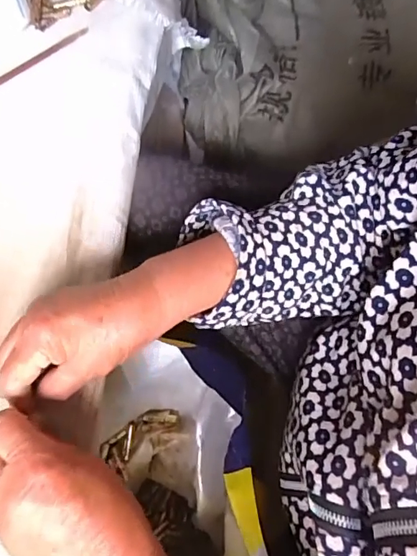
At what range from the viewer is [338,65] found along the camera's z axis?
735mm

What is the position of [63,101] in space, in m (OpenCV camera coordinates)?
(-0.143, -0.174, 0.427)

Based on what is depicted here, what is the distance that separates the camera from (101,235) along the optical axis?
385mm

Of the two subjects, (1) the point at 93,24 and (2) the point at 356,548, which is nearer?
(2) the point at 356,548

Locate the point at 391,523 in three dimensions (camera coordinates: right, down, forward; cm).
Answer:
(8.9, 12.1, 25.4)

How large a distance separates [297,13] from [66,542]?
0.805 metres

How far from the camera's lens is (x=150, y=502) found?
21.80 inches

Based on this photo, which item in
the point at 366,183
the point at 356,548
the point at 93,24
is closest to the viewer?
the point at 356,548

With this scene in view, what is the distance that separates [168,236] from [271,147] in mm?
362

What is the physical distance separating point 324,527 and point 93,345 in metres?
0.180

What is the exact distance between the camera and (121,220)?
0.390 meters

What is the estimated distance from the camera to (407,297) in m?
0.300

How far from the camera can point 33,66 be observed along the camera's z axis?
0.434 m

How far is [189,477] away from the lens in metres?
0.569

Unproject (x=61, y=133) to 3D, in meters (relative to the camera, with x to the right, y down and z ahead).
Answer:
(-0.142, -0.140, 0.420)

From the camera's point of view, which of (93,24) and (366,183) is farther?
(93,24)

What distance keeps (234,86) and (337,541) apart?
596mm

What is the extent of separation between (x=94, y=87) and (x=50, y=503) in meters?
0.356

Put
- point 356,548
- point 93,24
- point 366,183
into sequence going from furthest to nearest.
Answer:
point 93,24
point 366,183
point 356,548

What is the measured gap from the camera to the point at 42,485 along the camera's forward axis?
261 millimetres

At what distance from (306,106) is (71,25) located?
38.8 centimetres

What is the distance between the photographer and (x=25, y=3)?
434 millimetres
